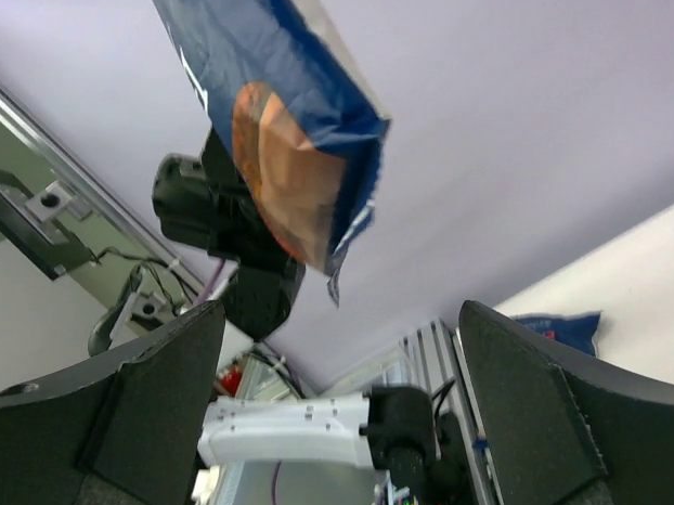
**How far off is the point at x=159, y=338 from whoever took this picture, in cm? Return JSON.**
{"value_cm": 10.7}

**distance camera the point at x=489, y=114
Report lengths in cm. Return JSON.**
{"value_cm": 59.9}

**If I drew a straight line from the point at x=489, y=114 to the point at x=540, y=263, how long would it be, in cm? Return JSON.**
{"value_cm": 26.7}

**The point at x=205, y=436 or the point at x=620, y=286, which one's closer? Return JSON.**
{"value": "point at x=205, y=436"}

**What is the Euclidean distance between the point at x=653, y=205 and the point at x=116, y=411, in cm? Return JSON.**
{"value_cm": 77.6}

